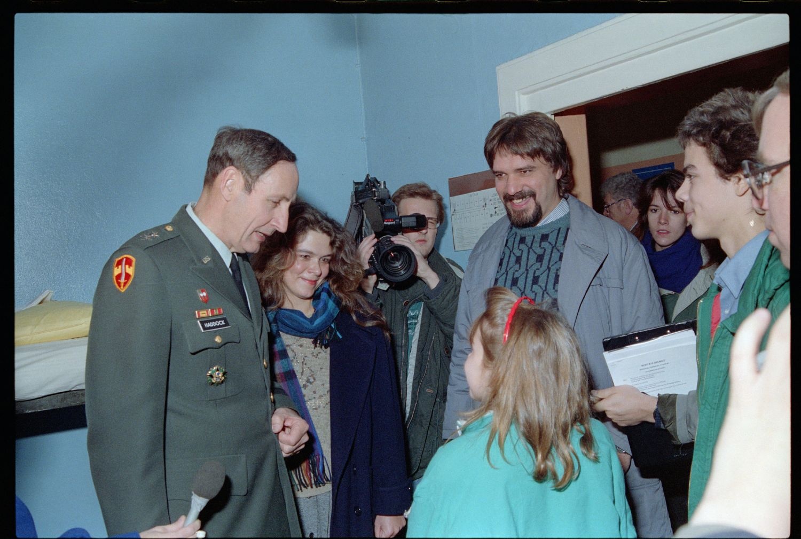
is the video camera at [384, 227] behind the white paper on clipboard at [657, 364] depth-wise
True or false?
True
What is the distance between the camera and the blue knit scarf at [290, 379], in metres?
Roughly 2.12 meters
What is the distance between the camera and the spot at pixel [378, 86], in metres?
Roughly 2.40 meters
the camera and the person holding clipboard at [730, 283] more than 0.71 meters apart? True or false?
True
i need the depth for the clipboard at [646, 433]
(Unit: metres)
Roughly 1.90 meters
Find the depth of the spot at pixel [393, 93]. (Unit: metres)
Roughly 2.40 meters
Between the spot at pixel [105, 56] and the spot at pixel [411, 43], what's closest to the camera?
The spot at pixel [105, 56]
